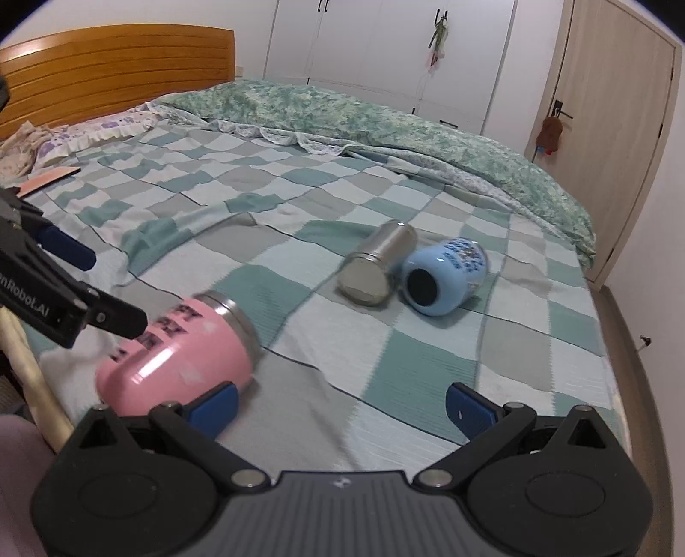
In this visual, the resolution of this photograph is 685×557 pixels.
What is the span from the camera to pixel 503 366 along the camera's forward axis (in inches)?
12.25

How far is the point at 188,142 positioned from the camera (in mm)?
789

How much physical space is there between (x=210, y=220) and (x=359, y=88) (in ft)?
6.27

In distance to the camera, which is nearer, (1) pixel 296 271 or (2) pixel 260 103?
(1) pixel 296 271

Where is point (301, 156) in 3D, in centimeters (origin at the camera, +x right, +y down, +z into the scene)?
(-12.0, -42.9, 81.0)

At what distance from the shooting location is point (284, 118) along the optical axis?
38.78 inches

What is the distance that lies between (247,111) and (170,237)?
2.991 ft

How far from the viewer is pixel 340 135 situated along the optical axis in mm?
890

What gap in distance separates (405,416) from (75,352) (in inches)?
12.30

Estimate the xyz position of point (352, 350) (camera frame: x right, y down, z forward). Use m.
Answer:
(0.008, 0.038, 0.300)

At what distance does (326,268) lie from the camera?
0.40 meters

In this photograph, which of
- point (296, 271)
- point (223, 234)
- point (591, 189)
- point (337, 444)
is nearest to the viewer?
point (337, 444)

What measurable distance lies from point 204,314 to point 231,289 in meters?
0.14

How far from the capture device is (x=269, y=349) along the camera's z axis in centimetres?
28.3

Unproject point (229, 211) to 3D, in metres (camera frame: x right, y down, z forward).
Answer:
(-0.185, -0.160, 0.473)

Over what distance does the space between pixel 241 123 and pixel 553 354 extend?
118.0 centimetres

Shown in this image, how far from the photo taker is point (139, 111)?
947 millimetres

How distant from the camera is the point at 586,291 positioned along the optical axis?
478 mm

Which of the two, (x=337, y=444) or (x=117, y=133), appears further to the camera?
(x=117, y=133)

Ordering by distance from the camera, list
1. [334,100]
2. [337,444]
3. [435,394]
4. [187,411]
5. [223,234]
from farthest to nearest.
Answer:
[334,100], [223,234], [435,394], [337,444], [187,411]

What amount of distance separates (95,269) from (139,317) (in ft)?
0.80

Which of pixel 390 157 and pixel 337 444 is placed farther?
pixel 390 157

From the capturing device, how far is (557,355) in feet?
1.09
